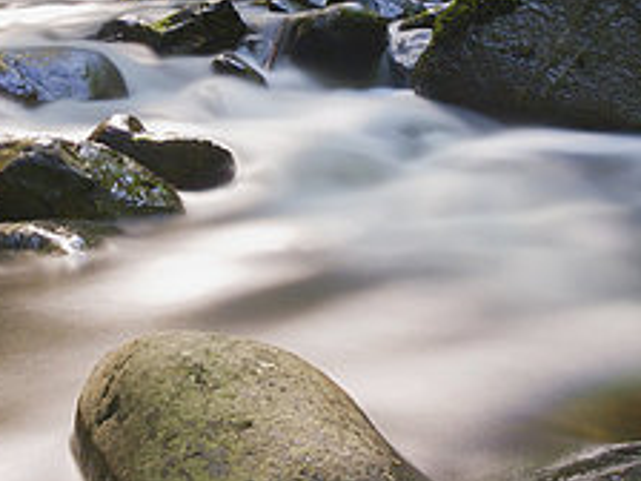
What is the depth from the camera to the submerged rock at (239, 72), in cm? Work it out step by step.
Opposite edges: (210, 62), (267, 79)
True size across the view ≈ 40.6 cm
Size in the image = √((267 - 210)² + (79 - 62)²) = 59 px
Focal length ≈ 1130 px
Depth = focal length × true size / size in the image = 1130 × 40.6 / 59 = 777.6 cm
